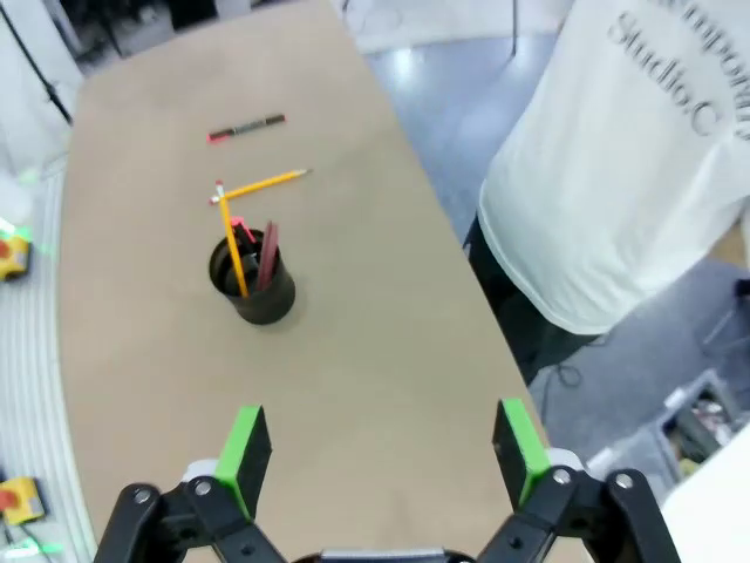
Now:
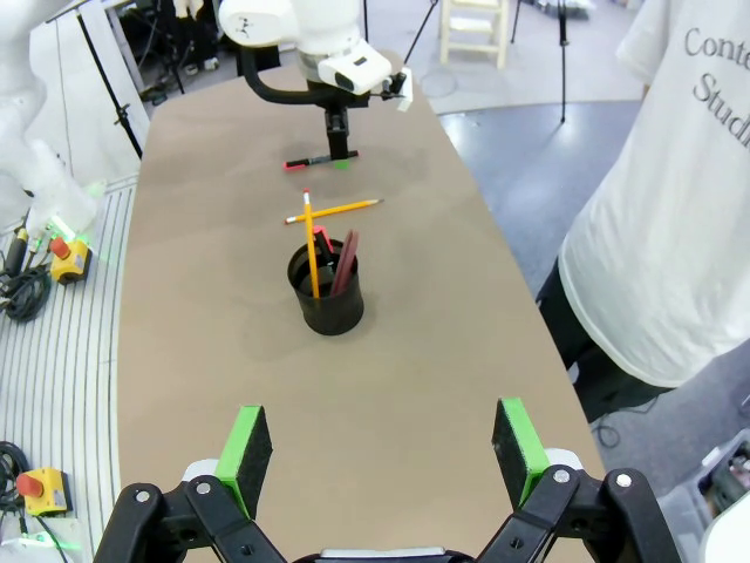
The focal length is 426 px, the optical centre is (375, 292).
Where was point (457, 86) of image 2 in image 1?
[403, 20]
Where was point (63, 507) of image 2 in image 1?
[41, 512]
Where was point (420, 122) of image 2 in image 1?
[352, 77]
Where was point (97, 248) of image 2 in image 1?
[39, 239]
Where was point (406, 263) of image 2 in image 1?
[338, 238]
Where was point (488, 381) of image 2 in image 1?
[427, 362]
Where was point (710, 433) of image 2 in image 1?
[672, 372]
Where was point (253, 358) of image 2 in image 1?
[190, 353]
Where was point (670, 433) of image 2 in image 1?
[631, 371]
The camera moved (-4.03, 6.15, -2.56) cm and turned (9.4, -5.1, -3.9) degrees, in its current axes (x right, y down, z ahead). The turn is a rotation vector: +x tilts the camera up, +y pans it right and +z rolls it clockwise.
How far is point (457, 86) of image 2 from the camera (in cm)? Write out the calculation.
In image 1: (403, 20)
Lens distortion: too large to triangulate
Depth ≈ 240.4 cm
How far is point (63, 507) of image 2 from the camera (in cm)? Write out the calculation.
In image 1: (41, 512)
Lens distortion: too large to triangulate
Depth ≈ 51.1 cm
